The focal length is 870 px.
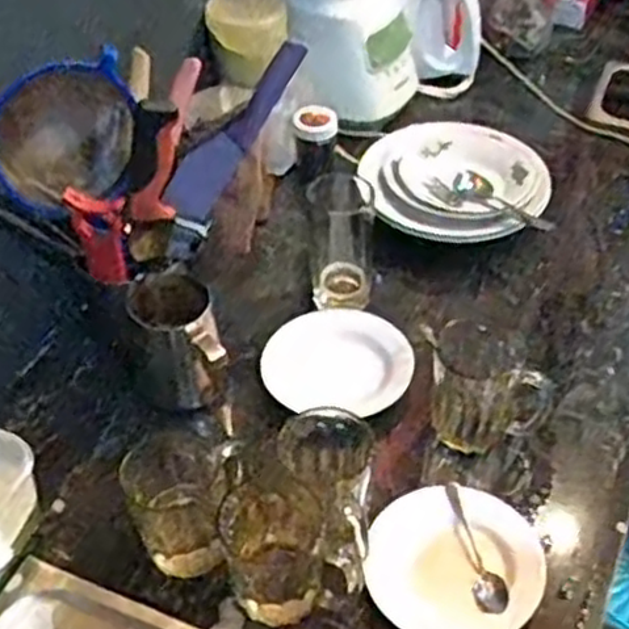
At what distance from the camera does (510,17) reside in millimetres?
1292

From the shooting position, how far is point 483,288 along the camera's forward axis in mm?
935

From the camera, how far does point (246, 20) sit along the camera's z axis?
99.5 cm

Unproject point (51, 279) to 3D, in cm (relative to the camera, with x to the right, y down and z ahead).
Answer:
(-23.9, -3.1, 81.5)

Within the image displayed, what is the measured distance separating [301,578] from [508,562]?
0.18 m

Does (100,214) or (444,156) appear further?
(444,156)

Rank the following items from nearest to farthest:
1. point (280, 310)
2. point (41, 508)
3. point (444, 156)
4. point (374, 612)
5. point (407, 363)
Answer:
1. point (374, 612)
2. point (41, 508)
3. point (407, 363)
4. point (280, 310)
5. point (444, 156)

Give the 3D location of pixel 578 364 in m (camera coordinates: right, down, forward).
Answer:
(0.272, 0.052, 0.873)

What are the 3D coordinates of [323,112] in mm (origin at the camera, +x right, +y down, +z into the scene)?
(13, -243, 1077)

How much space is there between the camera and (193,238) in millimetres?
836

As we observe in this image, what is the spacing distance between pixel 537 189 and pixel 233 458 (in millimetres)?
535

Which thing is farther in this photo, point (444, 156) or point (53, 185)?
point (444, 156)

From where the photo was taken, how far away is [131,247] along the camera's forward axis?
81.2cm

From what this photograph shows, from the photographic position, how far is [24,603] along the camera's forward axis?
69.5 cm

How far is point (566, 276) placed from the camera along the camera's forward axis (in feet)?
3.24

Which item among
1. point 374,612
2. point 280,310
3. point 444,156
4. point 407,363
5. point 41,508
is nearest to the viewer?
point 374,612

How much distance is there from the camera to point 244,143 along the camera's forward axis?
803 mm

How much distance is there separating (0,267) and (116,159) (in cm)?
14.2

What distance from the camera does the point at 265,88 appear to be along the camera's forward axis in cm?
78.4

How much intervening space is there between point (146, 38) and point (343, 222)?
0.28m

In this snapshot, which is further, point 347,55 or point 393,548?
point 347,55

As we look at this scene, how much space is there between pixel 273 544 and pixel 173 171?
0.34 metres

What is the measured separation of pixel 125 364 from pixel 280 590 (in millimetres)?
275
